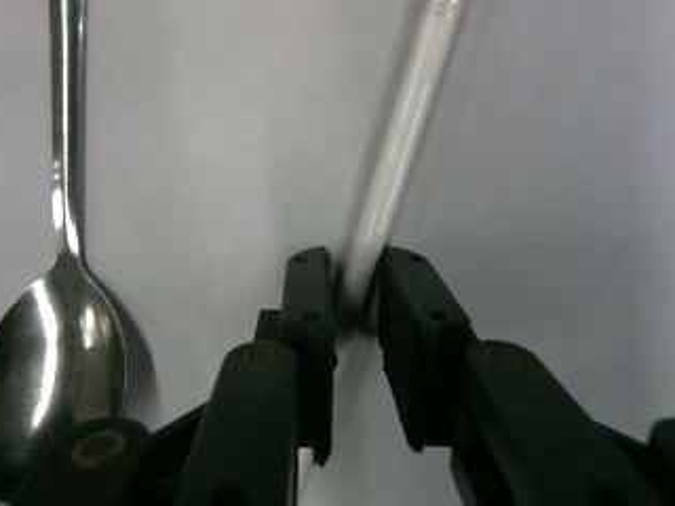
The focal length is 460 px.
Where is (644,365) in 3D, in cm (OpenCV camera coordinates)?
(7.7, 2.8, 11.8)

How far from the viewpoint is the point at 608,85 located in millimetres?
104

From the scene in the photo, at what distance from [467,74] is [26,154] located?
0.331 feet

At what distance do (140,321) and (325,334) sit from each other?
62mm

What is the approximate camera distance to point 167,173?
0.338 feet

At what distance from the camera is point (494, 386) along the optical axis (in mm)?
63

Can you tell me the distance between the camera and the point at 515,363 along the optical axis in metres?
0.07

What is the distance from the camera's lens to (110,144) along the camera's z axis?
10.1 cm

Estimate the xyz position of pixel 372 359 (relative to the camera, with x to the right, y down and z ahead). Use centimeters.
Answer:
(0.8, 2.6, 11.2)

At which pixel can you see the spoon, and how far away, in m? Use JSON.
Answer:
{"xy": [53, 348], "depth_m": 0.100}

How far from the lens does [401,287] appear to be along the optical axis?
0.08 metres

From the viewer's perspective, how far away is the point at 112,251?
106 millimetres

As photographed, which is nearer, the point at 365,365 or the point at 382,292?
the point at 382,292

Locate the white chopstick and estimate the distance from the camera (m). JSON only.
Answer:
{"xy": [401, 127], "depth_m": 0.103}

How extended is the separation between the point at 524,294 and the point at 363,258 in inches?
1.60

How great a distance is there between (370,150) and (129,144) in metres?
0.05

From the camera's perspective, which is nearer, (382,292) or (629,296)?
(382,292)

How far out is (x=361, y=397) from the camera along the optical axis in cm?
11.7
